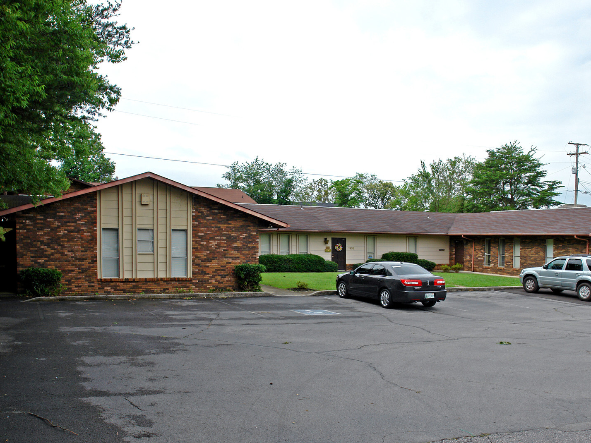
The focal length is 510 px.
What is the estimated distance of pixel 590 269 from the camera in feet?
63.2

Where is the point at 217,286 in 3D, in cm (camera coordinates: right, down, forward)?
(-288, 240, 1939)

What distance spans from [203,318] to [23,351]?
4884 mm

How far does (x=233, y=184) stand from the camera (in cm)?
7053

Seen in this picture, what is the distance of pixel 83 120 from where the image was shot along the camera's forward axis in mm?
15406

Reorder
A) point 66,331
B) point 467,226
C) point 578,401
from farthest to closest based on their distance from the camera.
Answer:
point 467,226
point 66,331
point 578,401

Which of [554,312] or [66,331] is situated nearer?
[66,331]

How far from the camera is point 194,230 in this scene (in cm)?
1923

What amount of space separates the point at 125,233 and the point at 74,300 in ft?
9.02

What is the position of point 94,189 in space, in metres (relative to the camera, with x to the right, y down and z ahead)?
(-6.70, -1.07, 17.96)

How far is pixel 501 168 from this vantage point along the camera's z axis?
5732 centimetres

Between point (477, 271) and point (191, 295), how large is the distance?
71.0ft

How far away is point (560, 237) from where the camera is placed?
27.6 meters

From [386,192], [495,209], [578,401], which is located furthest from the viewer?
[386,192]

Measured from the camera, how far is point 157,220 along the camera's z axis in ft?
61.6

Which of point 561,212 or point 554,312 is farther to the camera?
point 561,212

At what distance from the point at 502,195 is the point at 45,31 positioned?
54424 mm

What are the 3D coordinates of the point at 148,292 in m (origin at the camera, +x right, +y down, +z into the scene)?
(-5.13, 2.50, 18.64)

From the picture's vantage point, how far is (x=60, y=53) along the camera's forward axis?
1206 cm

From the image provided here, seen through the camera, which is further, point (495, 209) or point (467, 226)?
point (495, 209)

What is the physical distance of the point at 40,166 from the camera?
14.5 m

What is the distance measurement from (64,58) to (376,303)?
11509 mm

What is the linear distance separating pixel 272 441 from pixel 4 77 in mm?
8433
